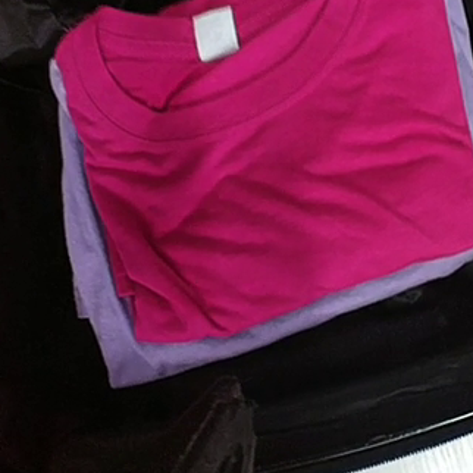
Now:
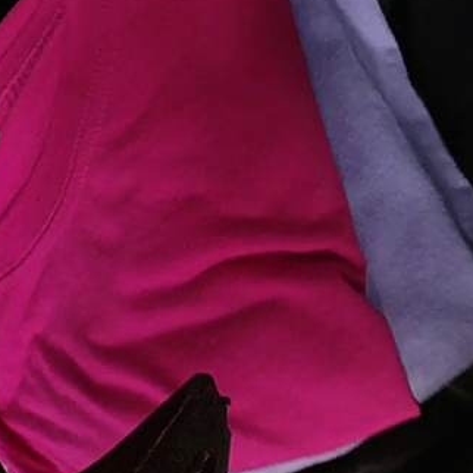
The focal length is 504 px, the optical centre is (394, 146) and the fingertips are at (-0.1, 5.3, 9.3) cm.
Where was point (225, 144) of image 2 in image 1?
[420, 76]
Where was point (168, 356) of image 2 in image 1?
[368, 180]
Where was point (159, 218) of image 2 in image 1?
[376, 103]
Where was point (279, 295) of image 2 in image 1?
[440, 153]
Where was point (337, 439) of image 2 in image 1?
[460, 244]
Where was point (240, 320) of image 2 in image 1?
[418, 162]
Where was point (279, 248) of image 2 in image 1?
[444, 131]
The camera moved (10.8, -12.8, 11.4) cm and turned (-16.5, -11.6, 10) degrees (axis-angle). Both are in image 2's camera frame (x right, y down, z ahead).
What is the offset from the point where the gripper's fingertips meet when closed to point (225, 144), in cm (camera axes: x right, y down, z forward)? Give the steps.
In image 1: (420, 76)
Lens distortion: small
Corrected for the turn = (420, 76) rotated by (16.5, 11.6, -10) degrees = (504, -101)
Disparity in x = 504 - 225 = 279 px
Pixels from centre = 504 - 394 = 110 px
Depth = (focal length * move right - pixels from centre * move ahead) / disparity = (504 * 10.8 - 110 * 11.4) / 279 = (5443.2 - 1254) / 279 = 4189.2 / 279 = 15.0 cm
Right of the camera: about -5.2 cm
Down from the camera: about -0.1 cm
From the fingertips = (right, down, depth) - fingertips = (-5.2, -0.1, 15.0) - (-0.1, 5.3, 9.3) = (-5.1, -5.4, 5.7) cm
Between the fingers? no
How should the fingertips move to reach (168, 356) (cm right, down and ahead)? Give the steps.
In image 1: (368, 180)
Lens distortion: too large to triangulate
Depth: about 14.2 cm
Right of the camera: about -7.3 cm
Down from the camera: about 6.8 cm
From the fingertips = (right, down, depth) - fingertips = (-7.3, 6.8, 14.2) - (-0.1, 5.3, 9.3) = (-7.2, 1.5, 4.9) cm
Between the fingers? no
